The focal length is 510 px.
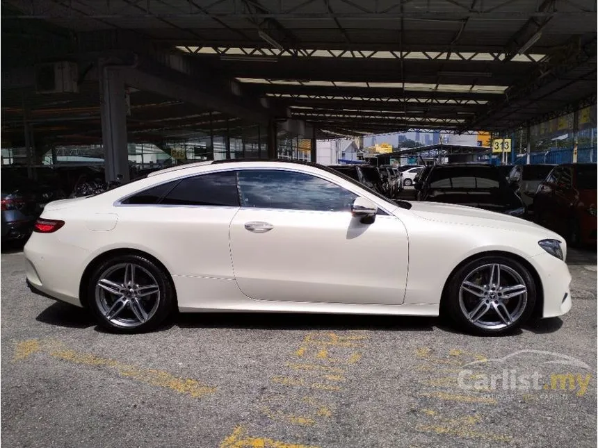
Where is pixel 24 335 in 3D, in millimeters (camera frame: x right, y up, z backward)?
(-2498, -1013, -4609)

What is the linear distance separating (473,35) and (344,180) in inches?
336

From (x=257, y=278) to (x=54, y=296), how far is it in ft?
6.26

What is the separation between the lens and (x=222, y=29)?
38.7 feet

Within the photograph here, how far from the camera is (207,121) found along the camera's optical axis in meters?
19.2

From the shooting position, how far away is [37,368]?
388 centimetres

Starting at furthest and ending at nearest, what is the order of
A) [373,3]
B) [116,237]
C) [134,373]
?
1. [373,3]
2. [116,237]
3. [134,373]

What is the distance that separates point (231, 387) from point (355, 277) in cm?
145

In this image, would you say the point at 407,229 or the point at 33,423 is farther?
the point at 407,229

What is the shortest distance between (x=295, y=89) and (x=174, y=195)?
16.9 meters

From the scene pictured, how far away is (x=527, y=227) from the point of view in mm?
4574

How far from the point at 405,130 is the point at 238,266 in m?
31.8

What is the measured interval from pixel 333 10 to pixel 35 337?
8.45 meters

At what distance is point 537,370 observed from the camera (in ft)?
12.3

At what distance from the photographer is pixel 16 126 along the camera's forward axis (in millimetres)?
15094

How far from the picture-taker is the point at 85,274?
15.0 feet

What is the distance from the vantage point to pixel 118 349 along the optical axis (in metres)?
4.22

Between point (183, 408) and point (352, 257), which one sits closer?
point (183, 408)

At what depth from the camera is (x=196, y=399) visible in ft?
11.0

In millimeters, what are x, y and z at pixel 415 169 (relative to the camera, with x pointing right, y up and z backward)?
(8997, 4190, -39094)

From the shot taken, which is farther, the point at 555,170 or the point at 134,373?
the point at 555,170

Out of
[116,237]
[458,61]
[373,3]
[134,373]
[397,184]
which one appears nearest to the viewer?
[134,373]

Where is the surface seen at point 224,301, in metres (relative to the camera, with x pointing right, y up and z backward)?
(-0.66, -0.69, -4.50)
